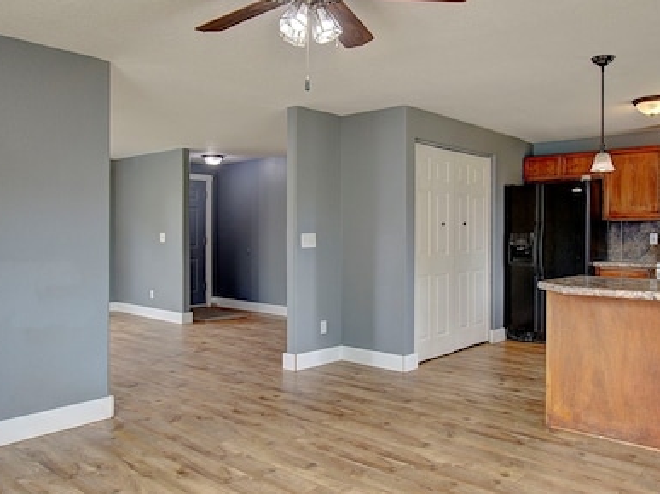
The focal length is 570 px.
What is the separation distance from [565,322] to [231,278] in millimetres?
6670

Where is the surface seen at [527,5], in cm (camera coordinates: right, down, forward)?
(98, -120, 278)

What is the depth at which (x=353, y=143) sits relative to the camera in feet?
17.6

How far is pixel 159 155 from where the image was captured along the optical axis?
806 cm

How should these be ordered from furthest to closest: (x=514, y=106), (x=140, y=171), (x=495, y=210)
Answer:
(x=140, y=171) → (x=495, y=210) → (x=514, y=106)

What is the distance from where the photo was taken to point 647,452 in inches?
123

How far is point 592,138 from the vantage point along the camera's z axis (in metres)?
6.44

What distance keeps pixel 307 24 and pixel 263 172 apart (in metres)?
6.37

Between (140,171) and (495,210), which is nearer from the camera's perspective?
(495,210)

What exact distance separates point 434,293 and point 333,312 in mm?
983

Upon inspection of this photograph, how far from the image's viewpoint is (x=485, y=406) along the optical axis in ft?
13.0

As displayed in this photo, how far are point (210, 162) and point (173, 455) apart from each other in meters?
5.83

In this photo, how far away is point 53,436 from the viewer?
349 centimetres

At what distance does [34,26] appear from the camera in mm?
3198

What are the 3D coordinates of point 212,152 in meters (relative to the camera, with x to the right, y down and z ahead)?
(-1.62, -1.31, 7.99)

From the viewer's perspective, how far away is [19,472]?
117 inches

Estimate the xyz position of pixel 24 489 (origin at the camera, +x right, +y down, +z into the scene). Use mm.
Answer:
(-1458, 1165, 2792)

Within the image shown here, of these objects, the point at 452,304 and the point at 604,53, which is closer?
the point at 604,53

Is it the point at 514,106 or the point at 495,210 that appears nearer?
the point at 514,106

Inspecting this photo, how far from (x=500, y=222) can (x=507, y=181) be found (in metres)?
0.49

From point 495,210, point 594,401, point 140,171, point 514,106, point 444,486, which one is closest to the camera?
point 444,486

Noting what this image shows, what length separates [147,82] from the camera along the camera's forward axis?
4.34 meters

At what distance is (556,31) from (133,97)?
3.36 metres
